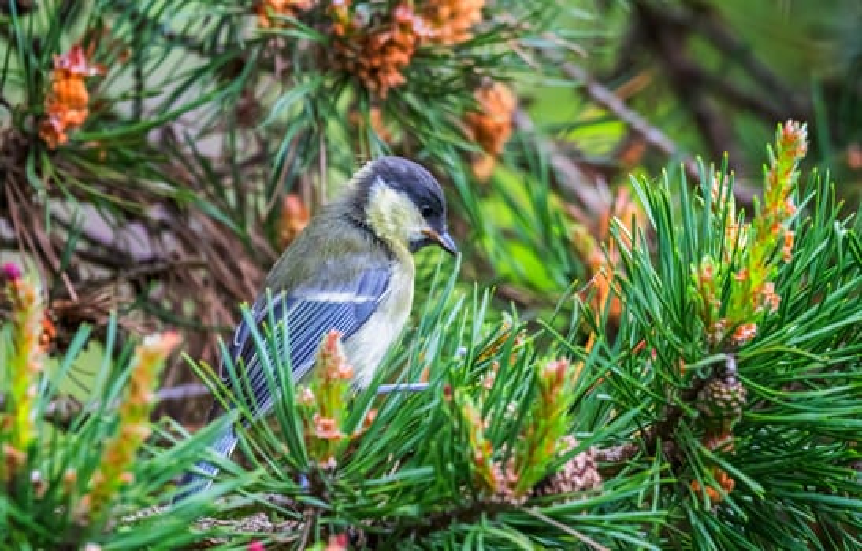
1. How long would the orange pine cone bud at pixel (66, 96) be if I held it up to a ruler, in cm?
3.0
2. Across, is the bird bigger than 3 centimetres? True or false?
True.
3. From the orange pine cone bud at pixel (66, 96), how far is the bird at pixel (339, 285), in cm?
16.1
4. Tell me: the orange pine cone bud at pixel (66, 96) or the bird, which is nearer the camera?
orange pine cone bud
